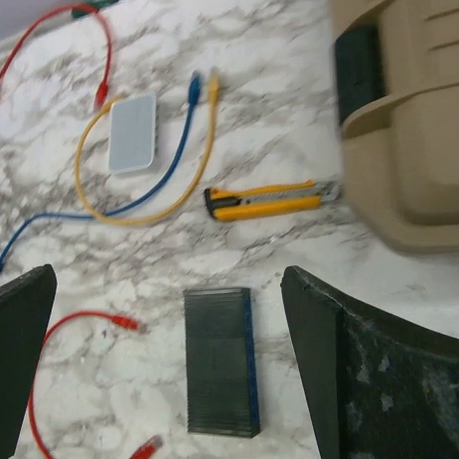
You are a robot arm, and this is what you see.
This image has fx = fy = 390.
Input: I'd like the distance from the camera to the yellow utility knife at pixel (263, 201). Roughly is fine. Use a full sentence.
Output: The yellow utility knife at pixel (263, 201) is at a depth of 41 centimeters.
Input: Lateral shift needed to align the end effector with the yellow utility knife at pixel (263, 201)? Roughly is fine. Use a full sentence.
Output: Centering the tool tip on the yellow utility knife at pixel (263, 201) calls for a sideways translation of 9 centimeters right.
Input: What distance lies between the red plug at pixel (153, 444) and the tips of the gripper? Roughly is fine. Use a full sentence.
Output: The separation between the fingertips and the red plug at pixel (153, 444) measures 35 centimeters.
